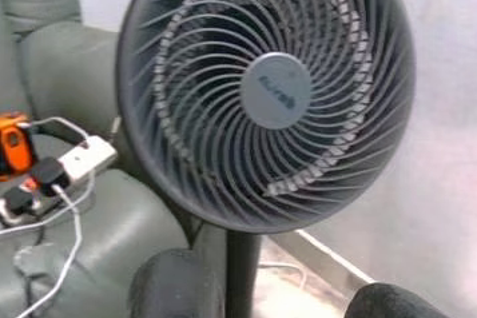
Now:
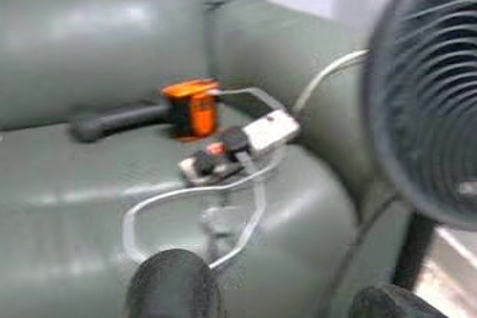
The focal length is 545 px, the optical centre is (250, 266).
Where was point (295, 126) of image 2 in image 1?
[112, 150]
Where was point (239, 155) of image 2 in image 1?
[55, 188]
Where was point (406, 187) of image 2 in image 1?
[182, 199]
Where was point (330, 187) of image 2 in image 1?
[154, 208]
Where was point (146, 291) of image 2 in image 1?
on the gripper
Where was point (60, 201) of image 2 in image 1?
out of view
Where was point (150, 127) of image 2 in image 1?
out of view
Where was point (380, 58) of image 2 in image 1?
[126, 68]
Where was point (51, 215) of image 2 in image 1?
out of view
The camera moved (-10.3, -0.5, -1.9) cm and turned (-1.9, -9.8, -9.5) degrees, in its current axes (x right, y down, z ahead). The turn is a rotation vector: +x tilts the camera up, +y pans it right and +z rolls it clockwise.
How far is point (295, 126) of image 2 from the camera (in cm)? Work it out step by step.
In image 1: (112, 150)
Lens distortion: small
With the camera's turn undone = (112, 150) rotated by (1.9, 9.8, 9.5) degrees = (229, 121)
Parallax in x = 229 - 295 = -66 px
Pixels from centre = 229 - 250 = -21 px
Depth = (focal length × move right - pixels from centre × move ahead) / parallax = (545 × (-10.3) - (-21) × (-1.9)) / (-66) = (-5613.5 - 39.9) / (-66) = -5653.4 / (-66) = 85.7 cm
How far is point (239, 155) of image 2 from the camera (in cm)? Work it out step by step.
In image 1: (55, 188)
Lens distortion: small
With the camera's turn undone = (55, 188) rotated by (1.9, 9.8, 9.5) degrees = (170, 151)
Parallax in x = 170 - 239 = -69 px
Pixels from centre = 170 - 250 = -80 px
Depth = (focal length × move right - pixels from centre × move ahead) / parallax = (545 × (-10.3) - (-80) × (-1.9)) / (-69) = (-5613.5 - 152) / (-69) = -5765.5 / (-69) = 83.6 cm
